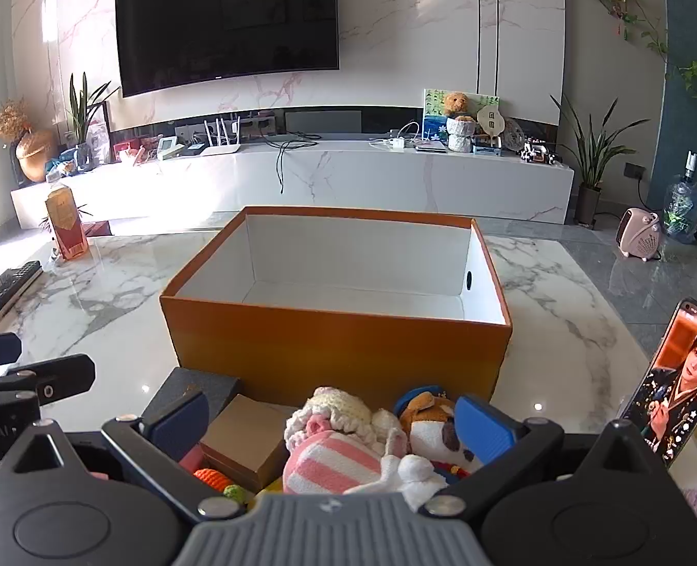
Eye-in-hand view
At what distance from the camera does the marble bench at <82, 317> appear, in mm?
Around 456 mm
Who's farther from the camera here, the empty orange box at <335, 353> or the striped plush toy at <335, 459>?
The empty orange box
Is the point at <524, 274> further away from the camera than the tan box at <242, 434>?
Yes
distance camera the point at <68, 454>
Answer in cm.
Around 5.8 cm
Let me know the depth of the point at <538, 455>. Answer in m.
Around 0.069 m
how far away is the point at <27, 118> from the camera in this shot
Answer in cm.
Around 178.0 cm
